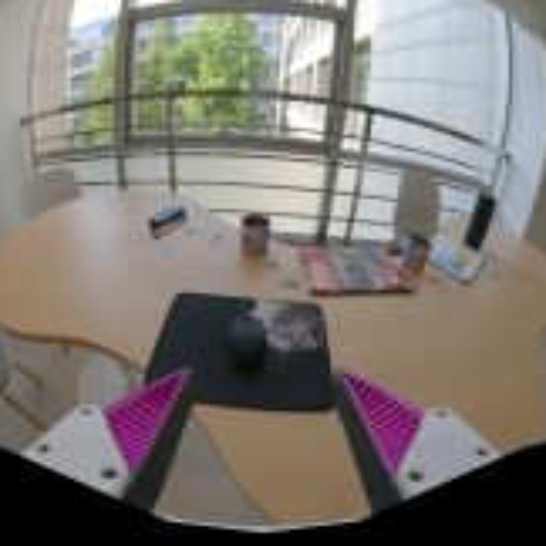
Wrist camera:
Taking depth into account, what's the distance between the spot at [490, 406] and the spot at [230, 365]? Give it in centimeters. 49.5 cm
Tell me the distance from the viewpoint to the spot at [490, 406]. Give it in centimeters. 39.1 cm
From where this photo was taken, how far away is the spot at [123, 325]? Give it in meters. 0.503 m
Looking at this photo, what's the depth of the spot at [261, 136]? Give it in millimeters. 1835 mm
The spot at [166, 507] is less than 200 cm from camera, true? yes
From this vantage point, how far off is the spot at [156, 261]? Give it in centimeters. 68.8 cm
